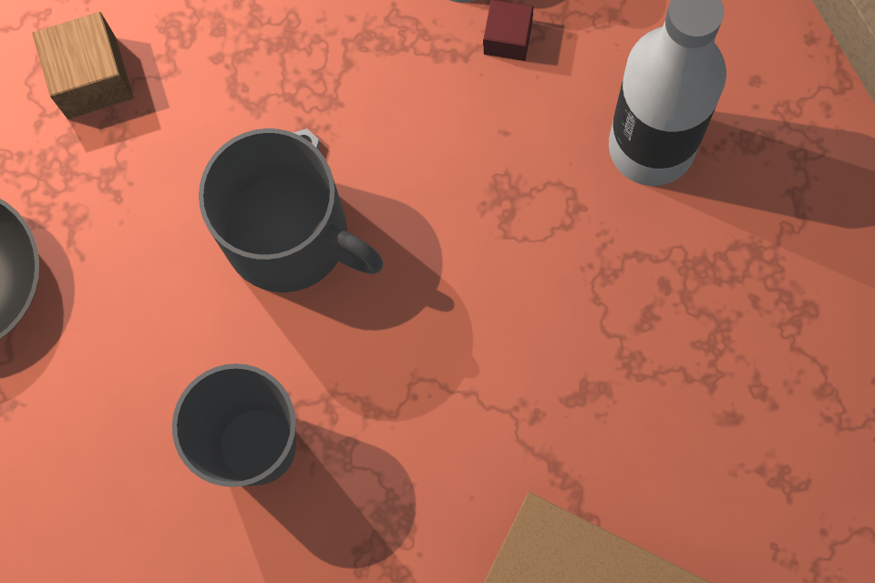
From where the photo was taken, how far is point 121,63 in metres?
1.097

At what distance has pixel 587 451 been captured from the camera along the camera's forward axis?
1.041 m

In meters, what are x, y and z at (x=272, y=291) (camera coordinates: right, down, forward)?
(-0.111, 0.000, 1.071)

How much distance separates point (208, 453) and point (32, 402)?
13.7 centimetres

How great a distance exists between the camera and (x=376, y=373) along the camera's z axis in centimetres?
105.6

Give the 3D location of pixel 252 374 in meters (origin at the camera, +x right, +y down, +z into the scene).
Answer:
(-0.113, 0.051, 0.967)

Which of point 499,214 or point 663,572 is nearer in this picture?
point 663,572

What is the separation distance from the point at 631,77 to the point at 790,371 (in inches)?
9.38

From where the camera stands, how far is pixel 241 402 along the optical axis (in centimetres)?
102.7

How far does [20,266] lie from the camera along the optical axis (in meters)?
1.071

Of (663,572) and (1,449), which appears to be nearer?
(663,572)

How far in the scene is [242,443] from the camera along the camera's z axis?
3.427ft

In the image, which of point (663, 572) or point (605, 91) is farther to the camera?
point (605, 91)

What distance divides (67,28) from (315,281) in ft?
0.781

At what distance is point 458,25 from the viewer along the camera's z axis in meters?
1.110

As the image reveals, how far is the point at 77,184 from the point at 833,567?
56.6 cm

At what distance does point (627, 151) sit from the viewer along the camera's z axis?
1036 mm
